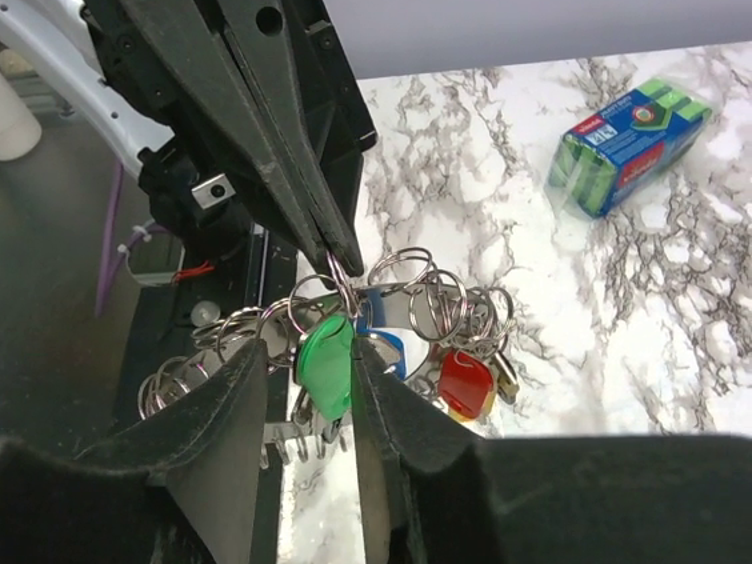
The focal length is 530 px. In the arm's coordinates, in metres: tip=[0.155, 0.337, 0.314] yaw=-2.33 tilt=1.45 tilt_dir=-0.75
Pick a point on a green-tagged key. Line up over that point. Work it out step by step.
Green-tagged key: pixel (323, 358)
Where the gripper would land: (309, 357)
Error right in the image ≈ 0.004 m
Error up in the image ≈ 0.001 m
Image right, in the arm's axes = (cos(yaw), sin(yaw)) = (cos(-2.33), sin(-2.33)) = (-0.688, -0.725)
Image up, in the arm's axes = (-sin(yaw), cos(yaw)) = (0.725, -0.688)
Move = error right * image right + error up * image up = 0.004 * (-0.688, -0.725) + 0.001 * (0.725, -0.688) = (-0.002, -0.004) m
Goal = tip + move = (0.155, 0.337) + (-0.002, -0.004) = (0.153, 0.333) m
Distance to move = sqrt((-0.002)^2 + (-0.004)^2) = 0.004 m
Lined up before moving (within 0.02 m)? 0.004 < 0.02, so yes
